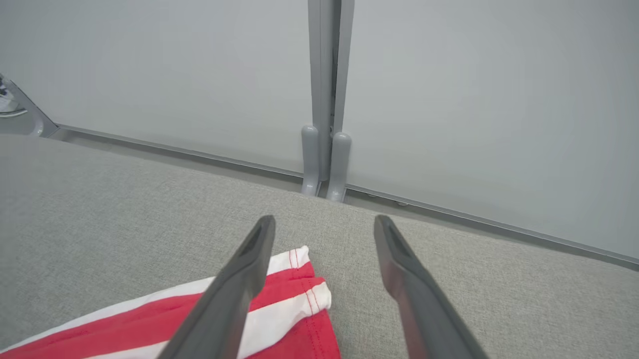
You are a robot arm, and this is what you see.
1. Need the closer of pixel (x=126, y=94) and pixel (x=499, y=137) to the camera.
Pixel (x=499, y=137)
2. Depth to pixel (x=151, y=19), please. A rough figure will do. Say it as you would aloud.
Four hundred twenty-five millimetres
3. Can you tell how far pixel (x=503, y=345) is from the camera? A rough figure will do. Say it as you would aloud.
One hundred eighty-three millimetres
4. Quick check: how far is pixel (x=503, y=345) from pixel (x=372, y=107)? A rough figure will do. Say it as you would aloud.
Three hundred eighty-five millimetres
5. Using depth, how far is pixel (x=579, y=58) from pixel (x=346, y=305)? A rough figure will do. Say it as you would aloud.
Four hundred twenty-five millimetres
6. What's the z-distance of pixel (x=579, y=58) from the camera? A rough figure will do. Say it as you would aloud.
Two hundred ninety-six millimetres
